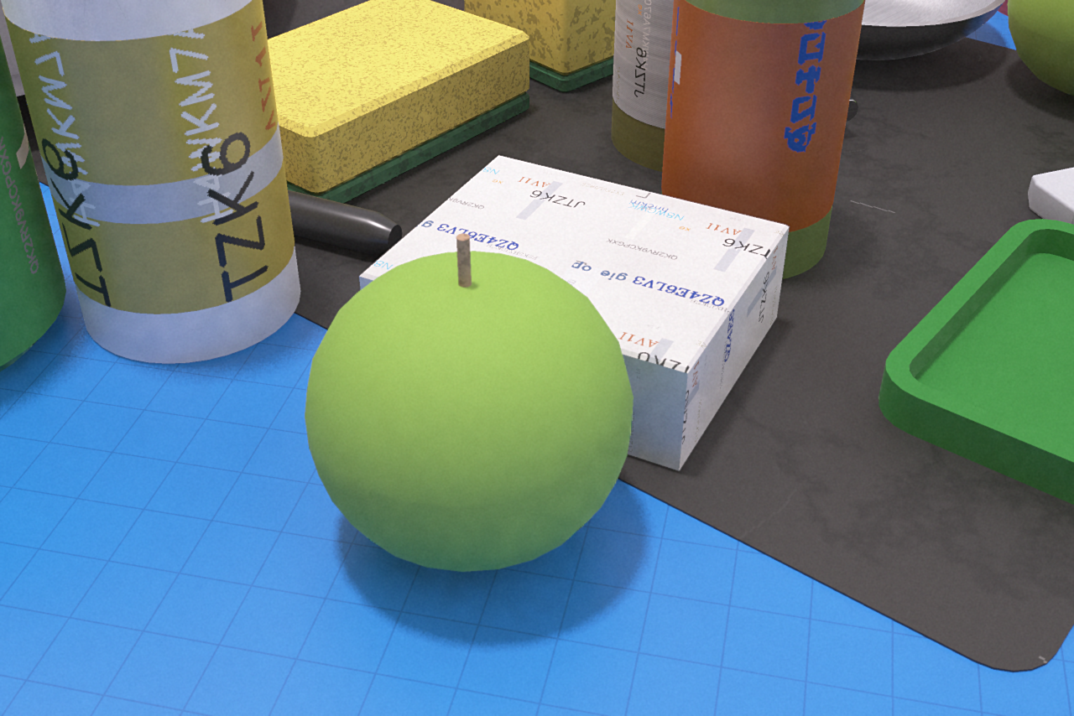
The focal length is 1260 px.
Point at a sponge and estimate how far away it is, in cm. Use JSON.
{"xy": [390, 91], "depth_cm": 37.9}
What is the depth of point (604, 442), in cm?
23.5
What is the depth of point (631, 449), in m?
0.285
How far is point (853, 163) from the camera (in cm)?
40.1
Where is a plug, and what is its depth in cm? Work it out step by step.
Location: (342, 224)
Edge pixels: (337, 245), (347, 204)
Apparent size = sqrt((347 - 337)^2 + (245 - 204)^2) = 42 px
Real size ≈ 1.2 cm
Depth = focal length * real size / apparent size = 1260 * 1.2 / 42 = 36.0 cm
